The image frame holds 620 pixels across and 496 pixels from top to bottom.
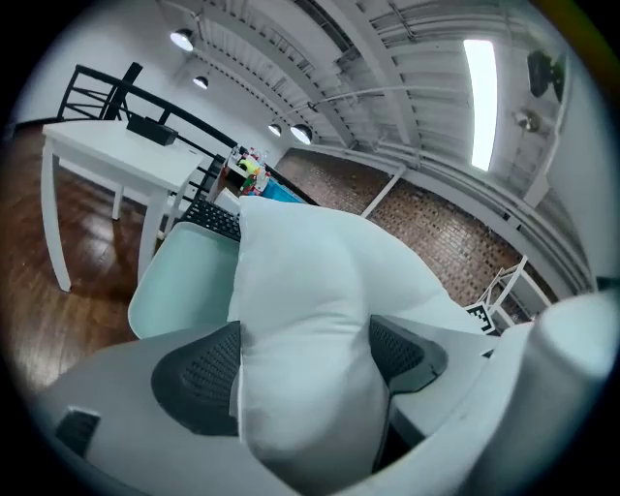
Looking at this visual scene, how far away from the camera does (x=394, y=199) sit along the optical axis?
228.6 cm

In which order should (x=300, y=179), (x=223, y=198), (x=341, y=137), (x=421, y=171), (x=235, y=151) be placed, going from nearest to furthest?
(x=223, y=198)
(x=235, y=151)
(x=421, y=171)
(x=341, y=137)
(x=300, y=179)

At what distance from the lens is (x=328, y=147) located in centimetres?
363.9

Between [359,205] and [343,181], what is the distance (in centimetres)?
84.8

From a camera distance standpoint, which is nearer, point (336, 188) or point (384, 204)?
point (384, 204)

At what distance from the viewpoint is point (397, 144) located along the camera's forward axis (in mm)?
1875

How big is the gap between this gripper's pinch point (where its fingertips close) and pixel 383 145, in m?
3.210

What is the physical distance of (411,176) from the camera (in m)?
2.148

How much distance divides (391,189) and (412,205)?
0.512 metres

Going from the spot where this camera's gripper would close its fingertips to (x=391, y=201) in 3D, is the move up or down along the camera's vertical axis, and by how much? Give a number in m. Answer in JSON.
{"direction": "up", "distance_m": 0.861}

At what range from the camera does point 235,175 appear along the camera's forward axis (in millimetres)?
764

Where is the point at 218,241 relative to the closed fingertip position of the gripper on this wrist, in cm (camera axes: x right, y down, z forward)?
(-20.4, -6.5, 17.5)

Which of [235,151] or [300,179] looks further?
[300,179]

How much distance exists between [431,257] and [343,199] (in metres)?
2.022

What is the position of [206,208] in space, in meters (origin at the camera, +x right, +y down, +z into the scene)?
(-0.260, -0.097, 0.321)

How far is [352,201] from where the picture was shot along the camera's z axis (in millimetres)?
2859

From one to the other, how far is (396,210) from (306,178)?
9.180 feet

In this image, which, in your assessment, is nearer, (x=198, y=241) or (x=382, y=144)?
(x=198, y=241)

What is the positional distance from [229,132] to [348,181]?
13.757 feet

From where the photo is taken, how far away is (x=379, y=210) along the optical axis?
242.6 centimetres

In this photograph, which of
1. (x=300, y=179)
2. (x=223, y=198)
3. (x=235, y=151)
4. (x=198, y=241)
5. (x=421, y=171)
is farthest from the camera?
(x=300, y=179)

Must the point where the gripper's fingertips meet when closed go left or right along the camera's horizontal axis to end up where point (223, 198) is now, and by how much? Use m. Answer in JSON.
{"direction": "left", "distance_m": 0.294}

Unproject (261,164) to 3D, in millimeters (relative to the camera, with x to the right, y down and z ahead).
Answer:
(-379, -648, 1025)

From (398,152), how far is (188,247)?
9.782 feet

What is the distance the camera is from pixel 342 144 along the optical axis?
3.506 meters

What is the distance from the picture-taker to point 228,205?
45.5 cm

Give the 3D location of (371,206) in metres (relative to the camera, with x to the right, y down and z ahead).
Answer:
(1.079, -0.703, 2.401)
